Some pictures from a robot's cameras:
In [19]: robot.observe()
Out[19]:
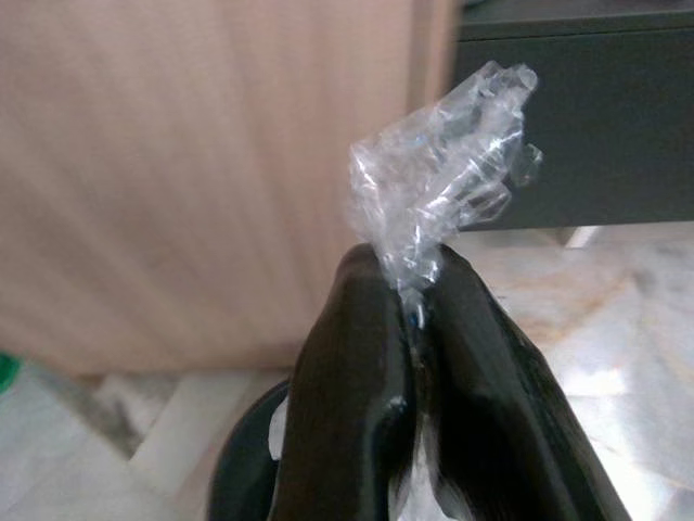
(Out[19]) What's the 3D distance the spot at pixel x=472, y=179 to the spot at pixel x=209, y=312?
47.5 centimetres.
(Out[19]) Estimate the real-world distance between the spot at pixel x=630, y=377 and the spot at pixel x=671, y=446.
12.1 centimetres.
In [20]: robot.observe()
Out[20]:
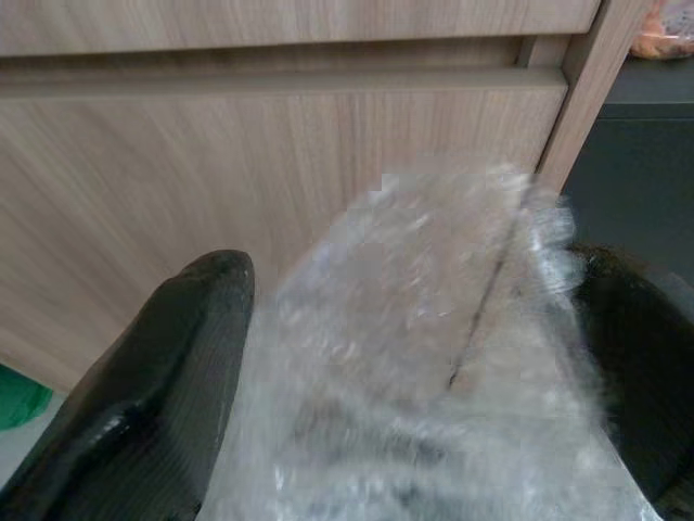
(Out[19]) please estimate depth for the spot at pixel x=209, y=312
51.4 centimetres.
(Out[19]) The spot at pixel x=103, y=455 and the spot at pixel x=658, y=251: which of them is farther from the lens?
The spot at pixel x=658, y=251.
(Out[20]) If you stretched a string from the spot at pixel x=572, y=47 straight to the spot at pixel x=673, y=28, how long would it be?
32.1 centimetres.
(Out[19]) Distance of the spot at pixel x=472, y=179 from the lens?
8.5 centimetres.
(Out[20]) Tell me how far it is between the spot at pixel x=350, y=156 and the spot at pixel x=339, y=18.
6.4 centimetres.
